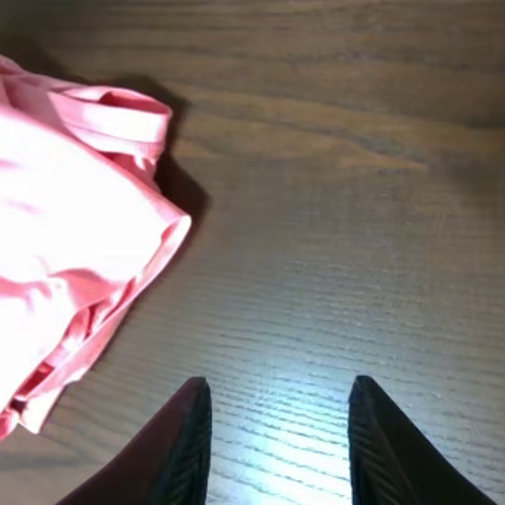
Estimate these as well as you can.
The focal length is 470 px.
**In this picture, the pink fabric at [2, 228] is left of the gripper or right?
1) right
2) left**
2

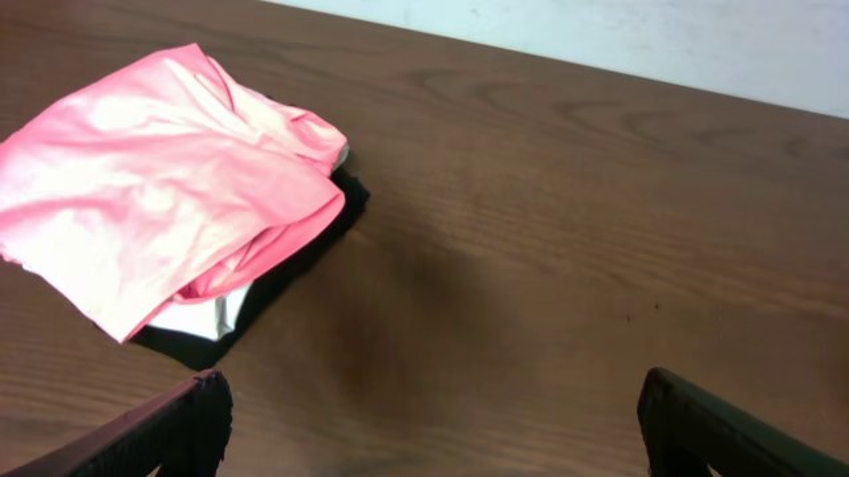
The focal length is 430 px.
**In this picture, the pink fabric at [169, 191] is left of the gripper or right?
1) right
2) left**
2

